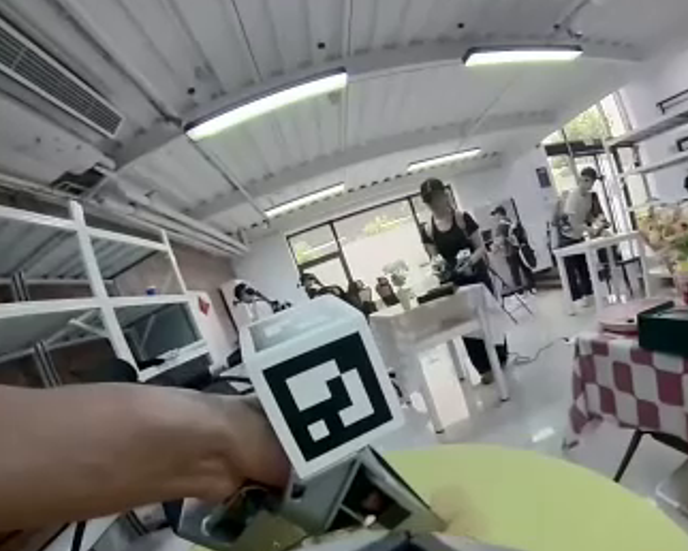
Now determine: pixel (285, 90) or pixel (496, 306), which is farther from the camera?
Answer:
When pixel (285, 90) and pixel (496, 306) are compared by camera distance, the farther is pixel (285, 90).
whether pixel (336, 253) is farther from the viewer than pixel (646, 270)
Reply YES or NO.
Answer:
YES
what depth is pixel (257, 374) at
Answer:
The camera is separated from pixel (257, 374) by 0.15 metres.
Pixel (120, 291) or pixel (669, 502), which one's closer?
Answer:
Weighing pixel (669, 502) against pixel (120, 291) for camera distance, the nearer is pixel (669, 502).
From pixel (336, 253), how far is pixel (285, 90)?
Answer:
Between pixel (336, 253) and pixel (285, 90), the distance is 2.80 metres.
